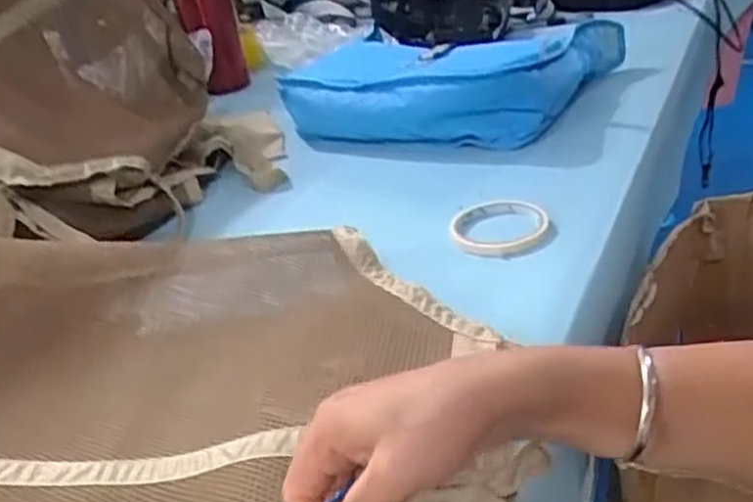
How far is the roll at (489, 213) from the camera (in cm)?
68.9
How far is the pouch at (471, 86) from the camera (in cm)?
94.1
